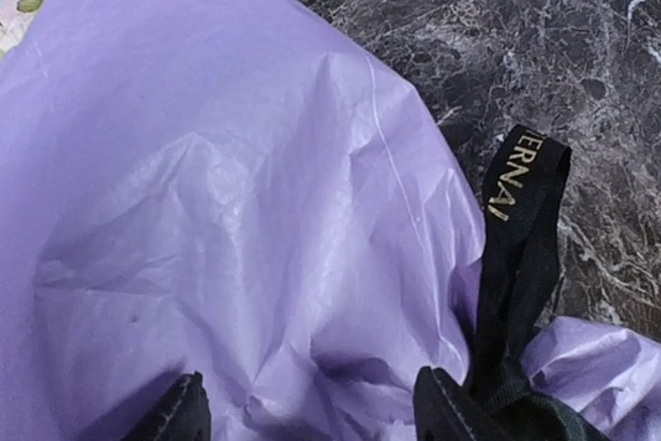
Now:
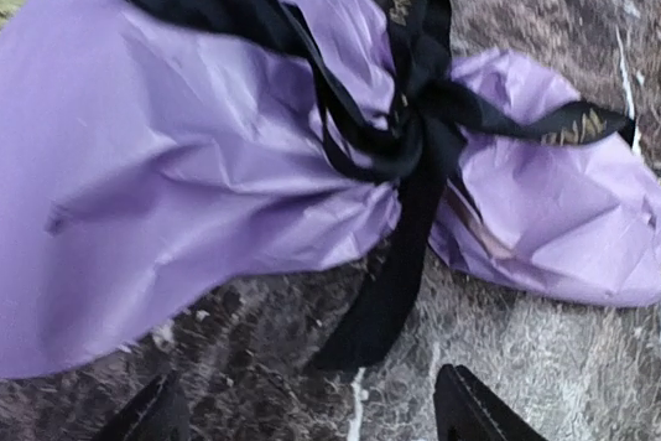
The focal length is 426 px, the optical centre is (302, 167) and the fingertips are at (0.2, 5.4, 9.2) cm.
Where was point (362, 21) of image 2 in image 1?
[449, 239]
